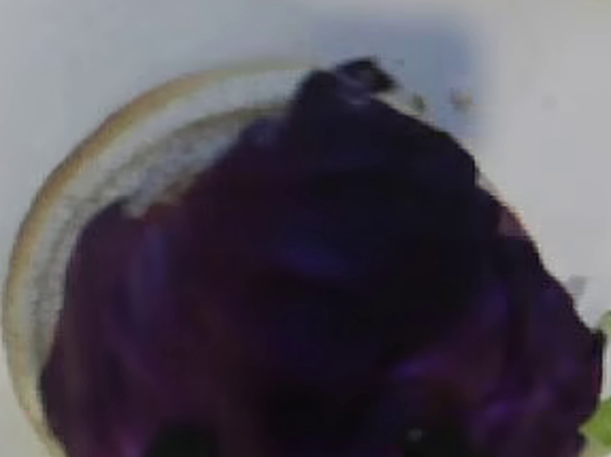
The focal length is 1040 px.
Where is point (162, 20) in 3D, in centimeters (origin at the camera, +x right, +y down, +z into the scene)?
(-2.4, -3.5, 17.6)

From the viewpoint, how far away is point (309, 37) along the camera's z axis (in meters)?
0.18

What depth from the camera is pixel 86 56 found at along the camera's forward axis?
175 mm

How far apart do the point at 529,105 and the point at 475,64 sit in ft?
0.04

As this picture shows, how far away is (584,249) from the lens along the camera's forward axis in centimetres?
19.8

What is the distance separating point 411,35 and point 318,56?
0.056ft

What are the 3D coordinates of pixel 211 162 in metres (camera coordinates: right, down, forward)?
(-0.014, -0.010, 0.151)

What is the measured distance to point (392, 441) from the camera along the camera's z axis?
11.3cm

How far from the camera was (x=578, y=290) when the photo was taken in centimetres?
19.9

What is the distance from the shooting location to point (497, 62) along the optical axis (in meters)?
0.19

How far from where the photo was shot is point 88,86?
0.577ft

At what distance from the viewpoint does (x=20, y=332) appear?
6.84 inches

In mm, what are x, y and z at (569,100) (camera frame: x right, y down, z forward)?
(48, -23, 191)

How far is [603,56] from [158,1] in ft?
0.26

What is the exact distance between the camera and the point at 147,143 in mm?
166

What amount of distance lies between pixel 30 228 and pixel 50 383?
1.01 inches

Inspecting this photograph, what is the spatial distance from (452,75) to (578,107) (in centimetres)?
2.5
